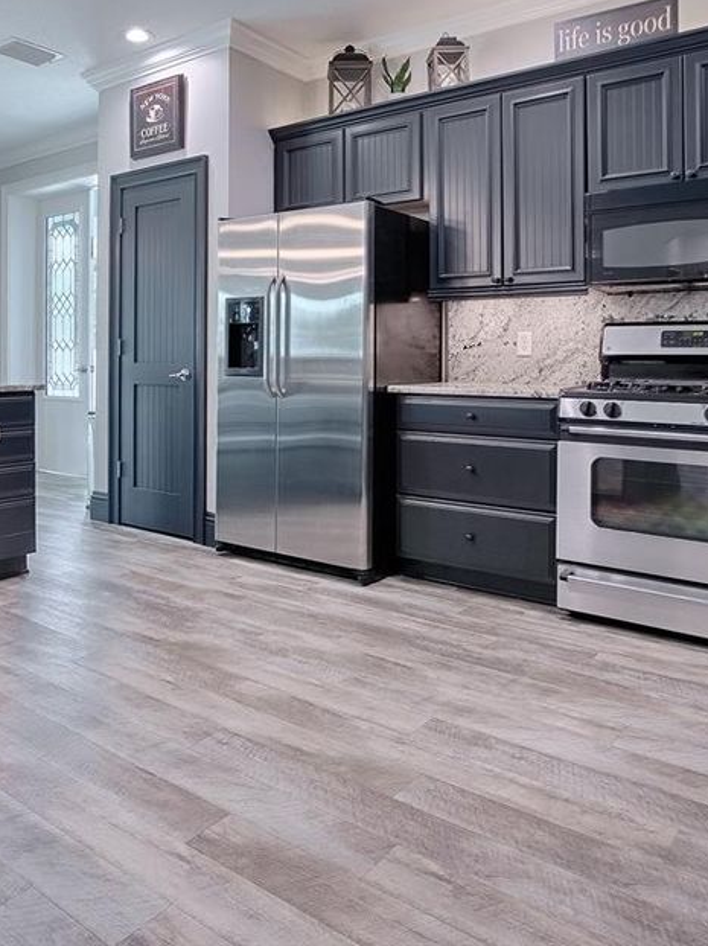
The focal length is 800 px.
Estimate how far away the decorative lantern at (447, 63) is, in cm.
399.2
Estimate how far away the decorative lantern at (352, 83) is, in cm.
435.5
